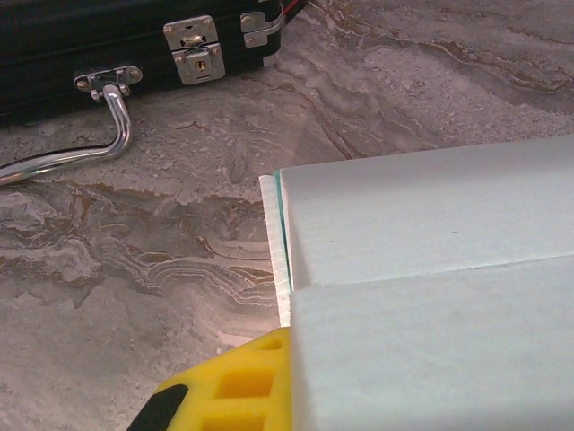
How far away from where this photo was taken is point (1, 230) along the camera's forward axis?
18.6cm

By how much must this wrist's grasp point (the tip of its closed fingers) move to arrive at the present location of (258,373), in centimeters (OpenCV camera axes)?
(-0.8, -0.3, -2.2)

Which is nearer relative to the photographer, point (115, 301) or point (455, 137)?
point (115, 301)

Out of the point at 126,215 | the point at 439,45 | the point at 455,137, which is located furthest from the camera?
the point at 439,45

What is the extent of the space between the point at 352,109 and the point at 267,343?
173 millimetres

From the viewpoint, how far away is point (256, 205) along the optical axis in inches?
7.55

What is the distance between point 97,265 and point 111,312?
0.03 metres

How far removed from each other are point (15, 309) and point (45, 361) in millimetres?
32

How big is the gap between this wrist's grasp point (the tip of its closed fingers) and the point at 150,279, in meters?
0.11

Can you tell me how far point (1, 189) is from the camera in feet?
0.64

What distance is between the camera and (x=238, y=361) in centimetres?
7.2

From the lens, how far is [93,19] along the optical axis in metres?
0.17

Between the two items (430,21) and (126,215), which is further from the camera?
(430,21)

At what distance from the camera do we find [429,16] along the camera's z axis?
0.26m

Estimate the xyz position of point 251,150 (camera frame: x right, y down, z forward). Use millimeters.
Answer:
(-23, -38, 207)

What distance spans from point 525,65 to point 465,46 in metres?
0.04

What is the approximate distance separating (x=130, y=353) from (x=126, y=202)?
0.260 ft

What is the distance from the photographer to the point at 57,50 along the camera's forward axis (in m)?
0.17

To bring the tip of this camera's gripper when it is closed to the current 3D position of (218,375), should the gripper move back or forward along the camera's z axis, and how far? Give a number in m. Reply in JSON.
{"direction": "back", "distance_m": 0.024}

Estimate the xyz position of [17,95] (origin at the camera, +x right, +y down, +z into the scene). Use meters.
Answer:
(-0.148, -0.065, 0.188)

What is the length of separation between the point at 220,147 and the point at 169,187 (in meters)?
0.04

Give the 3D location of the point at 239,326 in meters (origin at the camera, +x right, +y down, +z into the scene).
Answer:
(-0.024, 0.052, 0.165)

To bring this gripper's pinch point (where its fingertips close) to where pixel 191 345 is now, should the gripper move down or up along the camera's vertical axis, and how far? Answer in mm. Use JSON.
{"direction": "down", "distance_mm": 24}

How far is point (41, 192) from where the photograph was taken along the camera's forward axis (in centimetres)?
19.6

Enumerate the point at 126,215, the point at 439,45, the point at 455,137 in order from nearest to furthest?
the point at 126,215 < the point at 455,137 < the point at 439,45

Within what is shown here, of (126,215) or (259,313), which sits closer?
(259,313)

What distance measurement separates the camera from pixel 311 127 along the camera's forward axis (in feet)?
0.70
